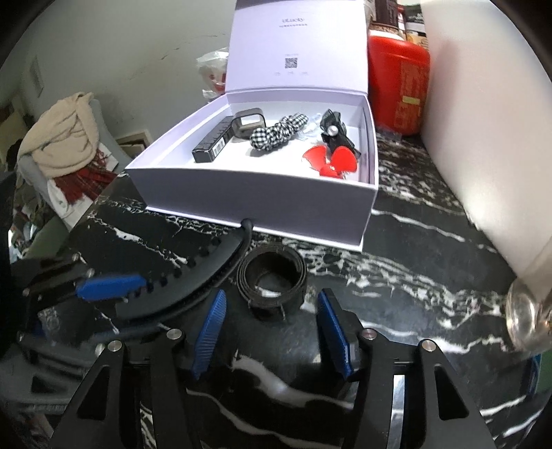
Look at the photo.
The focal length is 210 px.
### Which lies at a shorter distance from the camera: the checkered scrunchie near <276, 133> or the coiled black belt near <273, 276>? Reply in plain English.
The coiled black belt is in front.

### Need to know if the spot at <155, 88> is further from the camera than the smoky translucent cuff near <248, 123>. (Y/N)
Y.

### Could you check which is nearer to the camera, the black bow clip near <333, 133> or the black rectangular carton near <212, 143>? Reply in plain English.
Going with the black bow clip.

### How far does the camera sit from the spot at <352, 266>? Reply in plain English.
Its depth is about 14.2cm.

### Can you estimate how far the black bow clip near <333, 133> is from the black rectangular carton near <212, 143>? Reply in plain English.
roughly 14.4cm

